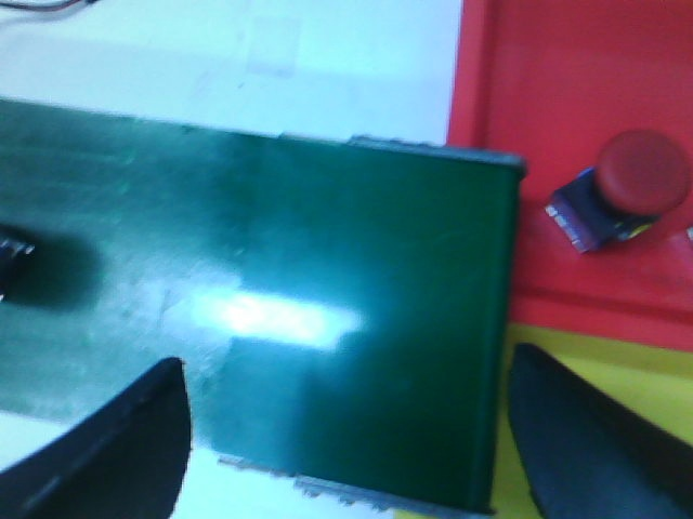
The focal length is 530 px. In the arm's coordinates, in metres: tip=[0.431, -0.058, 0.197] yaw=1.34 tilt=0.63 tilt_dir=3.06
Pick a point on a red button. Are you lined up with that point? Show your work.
Red button: pixel (628, 189)
Spot straight below the gripper: (378, 391)
Error right in the image ≈ 0.104 m
Error up in the image ≈ 0.076 m
Image right, in the arm's axes = (cos(yaw), sin(yaw)) = (cos(1.34), sin(1.34)) = (0.229, 0.973)
Image up, in the arm's axes = (-sin(yaw), cos(yaw)) = (-0.973, 0.229)
Move = error right · image right + error up · image up = 0.104 · (0.229, 0.973) + 0.076 · (-0.973, 0.229) = (-0.050, 0.119) m
Goal = tip + move = (0.431, -0.058) + (-0.050, 0.119) = (0.381, 0.061) m
Distance to move = √((-0.050)² + 0.119²) = 0.129 m
Lined up (within 0.02 m)? 0.129 ≥ 0.02, so no
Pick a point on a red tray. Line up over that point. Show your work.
Red tray: pixel (563, 97)
Spot straight below the gripper: (378, 391)
Error right in the image ≈ 0.109 m
Error up in the image ≈ 0.160 m
Image right, in the arm's axes = (cos(yaw), sin(yaw)) = (cos(1.34), sin(1.34)) = (0.229, 0.973)
Image up, in the arm's axes = (-sin(yaw), cos(yaw)) = (-0.973, 0.229)
Move = error right · image right + error up · image up = 0.109 · (0.229, 0.973) + 0.160 · (-0.973, 0.229) = (-0.131, 0.143) m
Goal = tip + move = (0.431, -0.058) + (-0.131, 0.143) = (0.300, 0.085) m
Distance to move = √((-0.131)² + 0.143²) = 0.194 m
Lined up before moving (within 0.02 m)? 0.194 ≥ 0.02, so no
